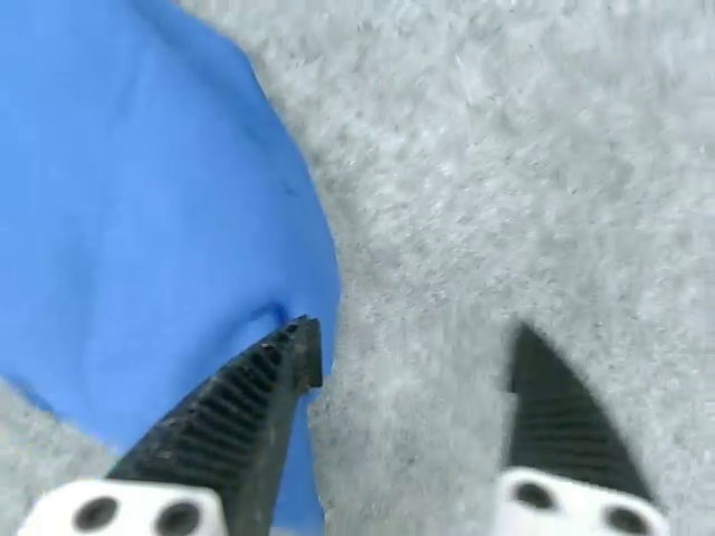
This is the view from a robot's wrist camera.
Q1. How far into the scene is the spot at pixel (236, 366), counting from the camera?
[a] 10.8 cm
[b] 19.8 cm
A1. a

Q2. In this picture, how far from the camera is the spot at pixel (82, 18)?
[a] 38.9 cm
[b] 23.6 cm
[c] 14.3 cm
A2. c

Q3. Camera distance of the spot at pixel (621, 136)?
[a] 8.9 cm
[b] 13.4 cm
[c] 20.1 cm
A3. c

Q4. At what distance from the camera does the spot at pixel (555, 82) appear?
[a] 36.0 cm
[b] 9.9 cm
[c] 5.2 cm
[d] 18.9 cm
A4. d

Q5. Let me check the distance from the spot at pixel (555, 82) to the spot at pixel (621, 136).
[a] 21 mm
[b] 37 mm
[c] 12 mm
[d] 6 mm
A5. b

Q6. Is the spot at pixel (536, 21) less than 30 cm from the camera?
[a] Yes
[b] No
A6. a

